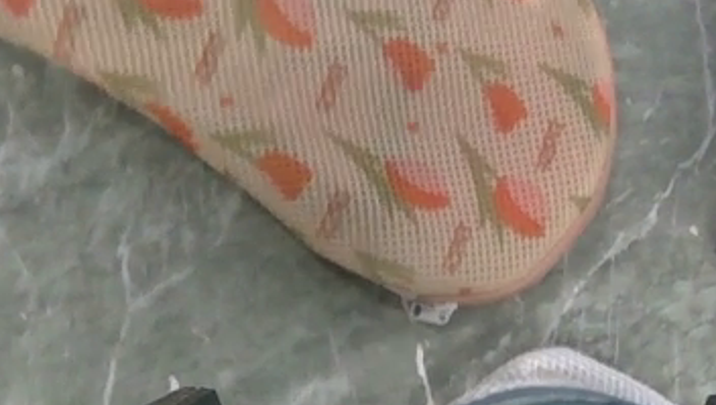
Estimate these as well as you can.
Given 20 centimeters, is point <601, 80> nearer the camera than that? No.
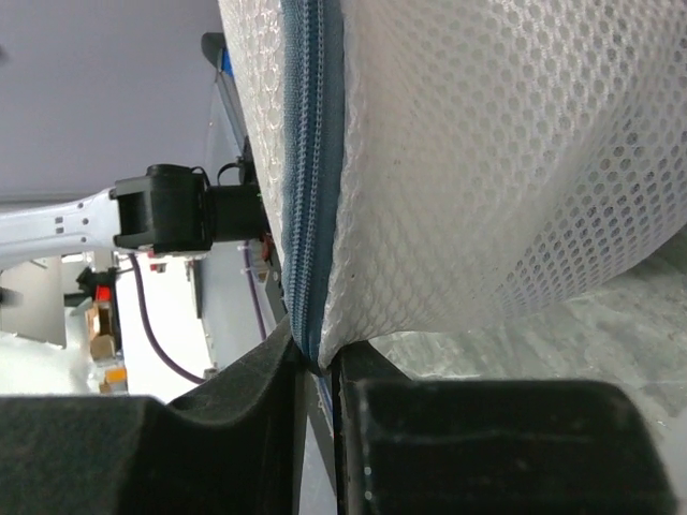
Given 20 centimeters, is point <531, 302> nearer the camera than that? Yes.
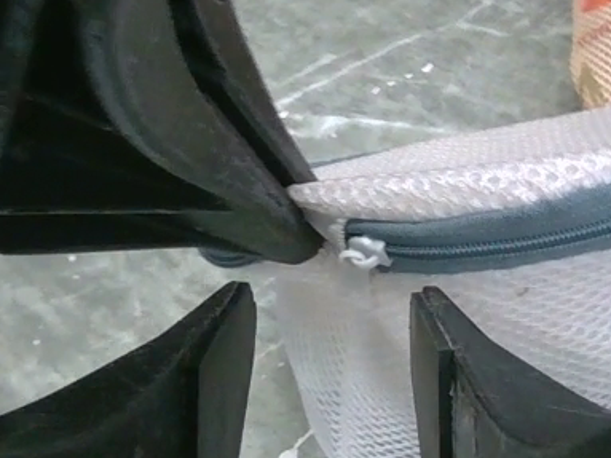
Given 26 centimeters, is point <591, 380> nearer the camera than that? Yes.
